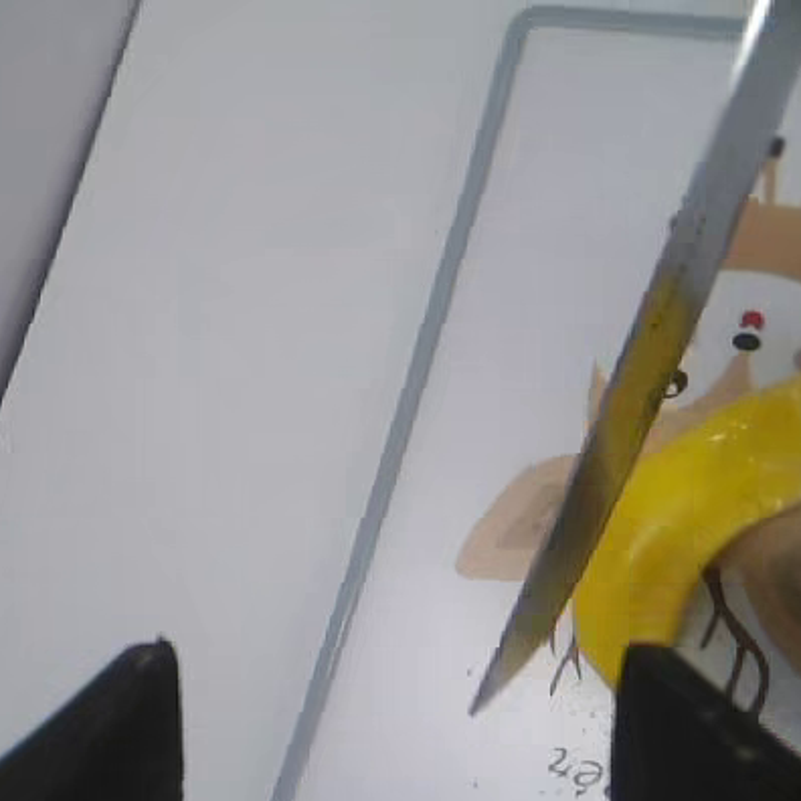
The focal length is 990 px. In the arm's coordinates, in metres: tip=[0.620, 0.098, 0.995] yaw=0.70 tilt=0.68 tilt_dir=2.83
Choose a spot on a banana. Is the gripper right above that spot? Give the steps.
Banana: at (775, 476)
Going straight down, the gripper lands at: (648, 688)
Gap right in the image: about 0.042 m
Gap up in the image: about 0.060 m
Image right, in the arm's axes = (cos(yaw), sin(yaw)) = (cos(0.70), sin(0.70)) = (0.765, 0.644)
Image up, in the arm's axes = (-sin(yaw), cos(yaw)) = (-0.644, 0.765)
Move = gap right * image right + gap up * image up = 0.042 * (0.765, 0.644) + 0.060 * (-0.644, 0.765) = (-0.007, 0.073) m
New position = tip + move = (0.620, 0.098) + (-0.007, 0.073) = (0.613, 0.171) m
Length of the move = sqrt((-0.007)^2 + 0.073^2) = 0.073 m
Lined up (within 0.02 m)? 0.073 >= 0.02, so no
